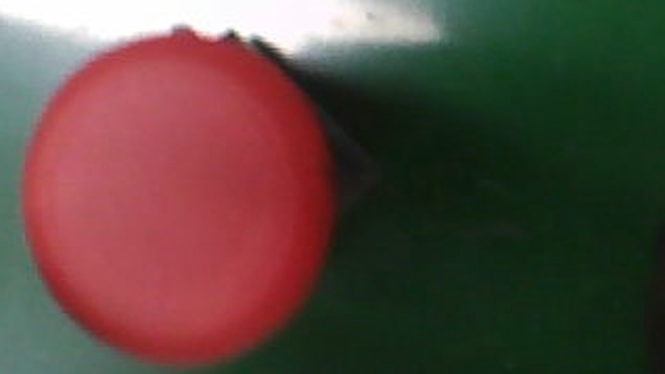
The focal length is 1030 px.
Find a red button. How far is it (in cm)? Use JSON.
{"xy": [176, 193], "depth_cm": 12.3}
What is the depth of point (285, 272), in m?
0.122
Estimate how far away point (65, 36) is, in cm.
20.1
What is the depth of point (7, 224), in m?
0.200
